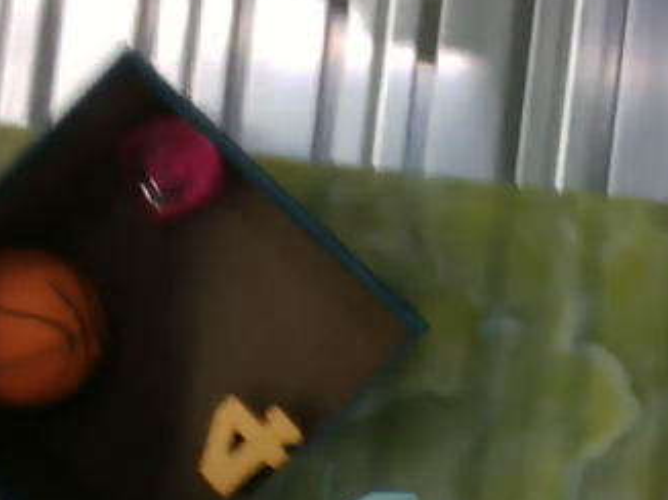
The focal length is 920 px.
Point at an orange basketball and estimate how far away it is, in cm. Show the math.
Position in the image: (33, 320)
Opposite edges: (27, 407), (39, 252)
Span in the image = √((39 - 27)² + (407 - 252)²) = 155 px
True span ≈ 5.7 cm
Depth = focal length · true span / span in the image = 920 · 5.7 / 155 = 33.8 cm
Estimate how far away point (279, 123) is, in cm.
39.4
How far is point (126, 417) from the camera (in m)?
0.383
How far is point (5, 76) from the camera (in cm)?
39.2
